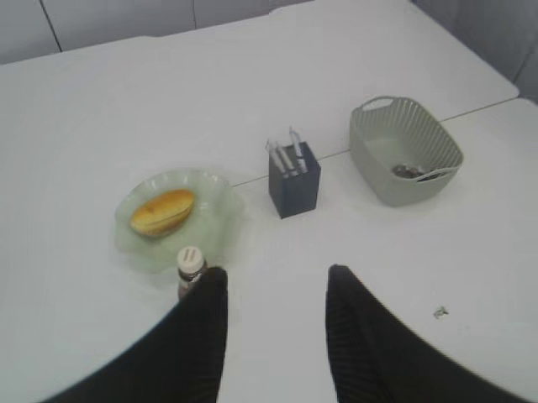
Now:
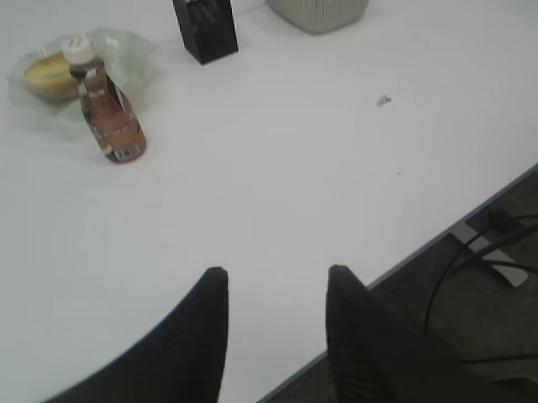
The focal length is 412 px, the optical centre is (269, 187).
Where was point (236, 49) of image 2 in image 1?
[314, 208]
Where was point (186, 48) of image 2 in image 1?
[269, 195]
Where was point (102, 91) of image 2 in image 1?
hidden
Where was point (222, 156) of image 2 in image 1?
[288, 341]
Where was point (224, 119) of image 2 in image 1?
[294, 294]
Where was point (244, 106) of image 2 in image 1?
[314, 281]
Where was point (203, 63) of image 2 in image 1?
[282, 217]
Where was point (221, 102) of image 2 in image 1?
[294, 270]
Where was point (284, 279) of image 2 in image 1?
out of view
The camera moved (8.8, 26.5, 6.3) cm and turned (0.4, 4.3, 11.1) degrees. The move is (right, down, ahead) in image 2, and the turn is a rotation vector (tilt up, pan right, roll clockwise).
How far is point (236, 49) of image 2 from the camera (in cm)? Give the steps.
In image 1: (314, 208)
Lens distortion: small
With the camera's turn undone = (314, 208) rotated by (-0.4, -4.3, -11.1) degrees = (287, 205)
Shift in y = 205 - 49 = 156 px
Pixels from centre = 205 - 187 = 18 px
Depth = (focal length * move down - pixels from centre * move ahead) / shift = (412 * 26.5 - 18 * 6.3) / 156 = (10918 - 113.4) / 156 = 10804.6 / 156 = 69.3 cm
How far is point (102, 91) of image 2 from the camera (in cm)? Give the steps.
In image 1: hidden, so can't triangulate
Depth ~ 47.6 cm
